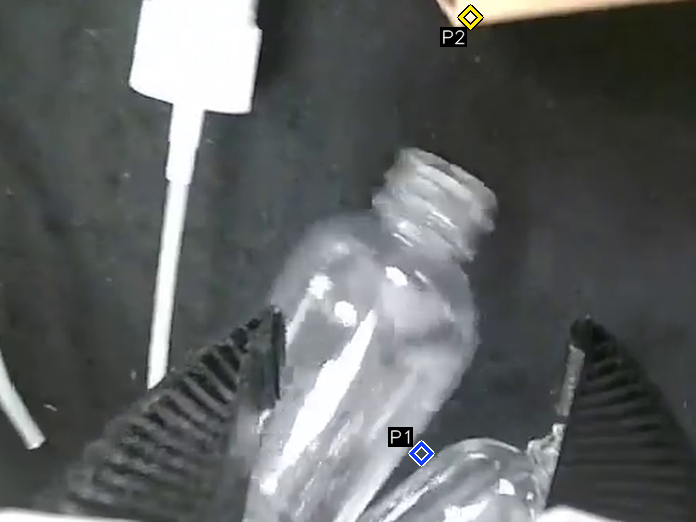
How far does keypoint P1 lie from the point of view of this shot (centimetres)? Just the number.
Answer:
16.8
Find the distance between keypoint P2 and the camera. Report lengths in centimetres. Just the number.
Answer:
7.7
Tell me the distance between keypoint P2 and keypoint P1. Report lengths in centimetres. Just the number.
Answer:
12.2
